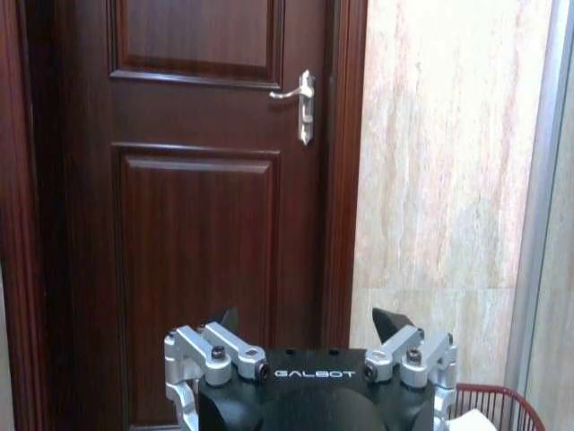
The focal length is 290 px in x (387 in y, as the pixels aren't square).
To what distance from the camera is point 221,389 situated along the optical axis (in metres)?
0.124

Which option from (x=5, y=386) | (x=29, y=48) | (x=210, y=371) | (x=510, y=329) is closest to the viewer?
(x=210, y=371)

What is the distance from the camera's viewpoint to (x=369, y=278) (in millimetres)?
764

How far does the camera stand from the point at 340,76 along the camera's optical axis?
0.685 meters

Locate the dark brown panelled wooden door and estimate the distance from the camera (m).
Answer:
(198, 180), 0.785 m

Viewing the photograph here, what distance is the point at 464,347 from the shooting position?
81.4cm

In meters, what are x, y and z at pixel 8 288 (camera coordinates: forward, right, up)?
(0.660, -0.646, -0.118)

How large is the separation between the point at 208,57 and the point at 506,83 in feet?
2.527

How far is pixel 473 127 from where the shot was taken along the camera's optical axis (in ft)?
2.464

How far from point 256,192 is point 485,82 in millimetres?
630

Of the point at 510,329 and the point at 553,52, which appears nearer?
the point at 553,52

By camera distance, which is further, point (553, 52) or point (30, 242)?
point (553, 52)

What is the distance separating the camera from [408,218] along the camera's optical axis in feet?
2.486

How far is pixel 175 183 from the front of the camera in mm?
779

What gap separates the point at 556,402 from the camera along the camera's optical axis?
33.35 inches

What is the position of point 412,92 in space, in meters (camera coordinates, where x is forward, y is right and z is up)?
(0.724, 0.298, 0.236)

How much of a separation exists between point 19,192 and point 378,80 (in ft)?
2.770

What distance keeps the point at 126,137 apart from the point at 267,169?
369 mm
